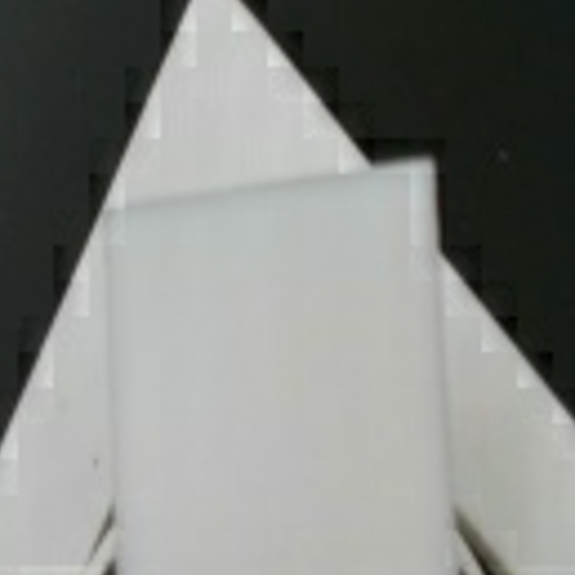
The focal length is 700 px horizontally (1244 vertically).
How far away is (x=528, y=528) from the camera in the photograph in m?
0.139

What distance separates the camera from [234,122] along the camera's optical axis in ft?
0.447

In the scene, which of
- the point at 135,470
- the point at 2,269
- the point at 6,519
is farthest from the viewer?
the point at 2,269

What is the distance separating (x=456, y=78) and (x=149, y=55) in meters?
0.073

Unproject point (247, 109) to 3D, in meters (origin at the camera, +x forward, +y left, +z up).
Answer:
(0.137, 0.008, 0.020)

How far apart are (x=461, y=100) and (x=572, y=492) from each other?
58mm

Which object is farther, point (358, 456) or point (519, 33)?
point (519, 33)

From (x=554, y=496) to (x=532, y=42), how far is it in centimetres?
6.5

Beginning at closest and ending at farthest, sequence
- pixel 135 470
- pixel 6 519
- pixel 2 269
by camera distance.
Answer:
pixel 135 470
pixel 6 519
pixel 2 269

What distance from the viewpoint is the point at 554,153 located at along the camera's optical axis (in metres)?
0.172

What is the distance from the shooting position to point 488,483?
5.44 inches

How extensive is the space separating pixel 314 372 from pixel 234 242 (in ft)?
0.042

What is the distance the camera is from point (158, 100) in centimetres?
13.6

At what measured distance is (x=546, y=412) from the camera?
0.139 m

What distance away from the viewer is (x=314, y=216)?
8.4 centimetres

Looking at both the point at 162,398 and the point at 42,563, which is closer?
the point at 162,398

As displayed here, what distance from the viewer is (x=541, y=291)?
0.562 feet

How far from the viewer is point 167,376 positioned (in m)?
0.083

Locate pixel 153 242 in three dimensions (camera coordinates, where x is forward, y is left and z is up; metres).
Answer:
(0.083, 0.016, 0.003)

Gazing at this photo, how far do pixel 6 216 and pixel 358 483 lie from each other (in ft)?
0.359

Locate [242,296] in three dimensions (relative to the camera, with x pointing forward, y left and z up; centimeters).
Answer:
(8.4, 0.5, -0.1)

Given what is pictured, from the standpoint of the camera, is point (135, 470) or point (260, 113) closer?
point (135, 470)
